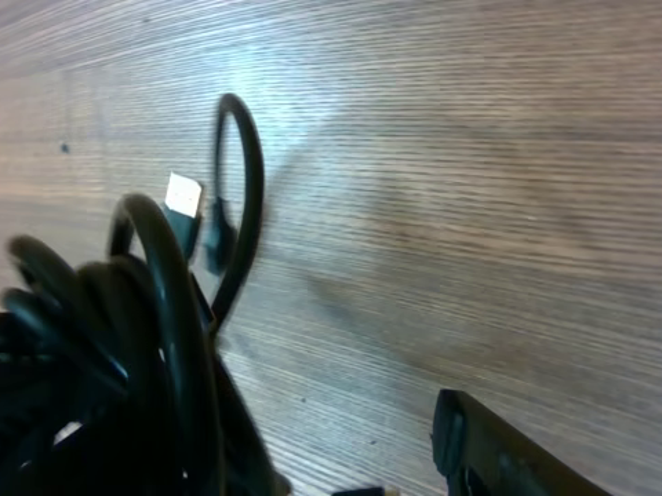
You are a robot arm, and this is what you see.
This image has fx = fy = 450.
**Question:** How far away from the viewer does point (159, 171) sit? Answer in a sentence.
**Answer:** Its depth is about 11.1 inches.

**Question:** How far away from the viewer does point (472, 172) sit? Answer in a sentence.
**Answer:** Point (472, 172) sits about 7.7 inches away.

**Question:** Point (53, 77) or point (512, 64): which one is farther away from the camera? Answer in a sentence.
**Answer:** Point (53, 77) is further away.

**Question:** how about point (43, 199), is it farther than 8 inches from the camera
**Answer:** yes

**Question:** Point (610, 69) — depth? Answer in a sentence.
**Answer:** Its depth is about 6.6 inches.

**Question:** Give the depth of point (302, 241) relative to the camera. Tell me briefly.
**Answer:** Roughly 9.4 inches from the viewpoint.

**Question:** How far is point (610, 69) from point (512, 64)? Tell me briefly.
**Answer:** 1.3 inches or so.

